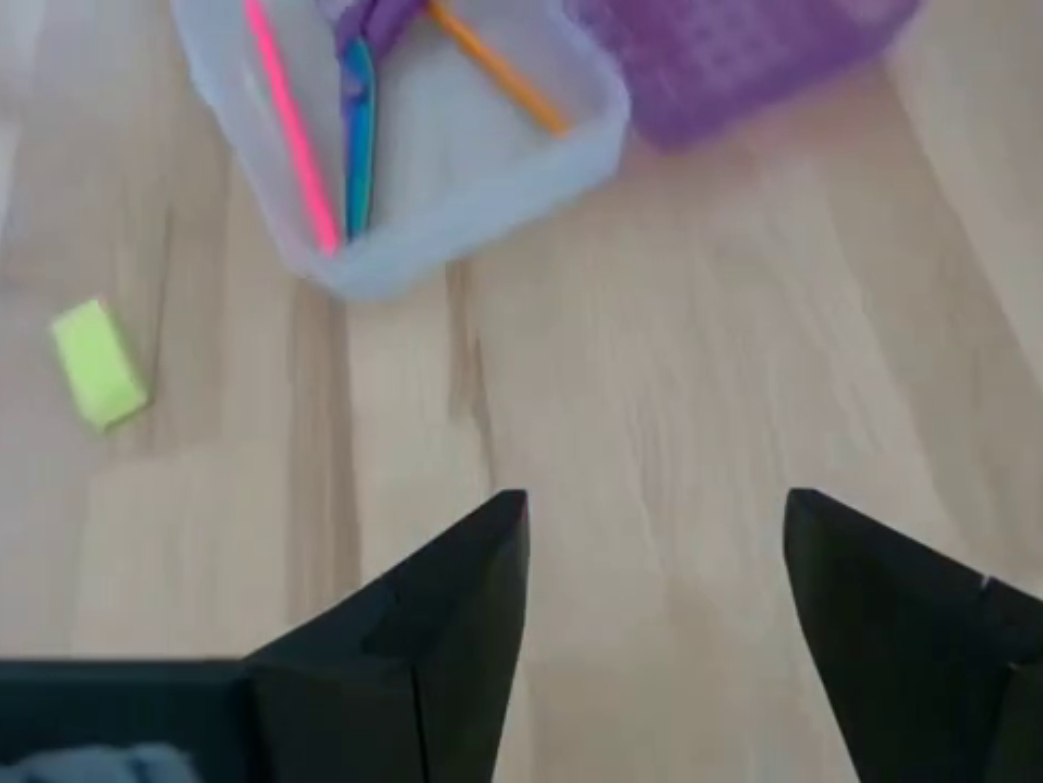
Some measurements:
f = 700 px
<question>Measure the width of the yellow eraser at (109, 394) from the image. Tell me briefly.</question>
<answer>Best guess: 2.1 cm.</answer>
<question>Let me know the depth of the orange pencil at (500, 68). Tell me briefly.</question>
<answer>It's about 29.1 cm away.</answer>
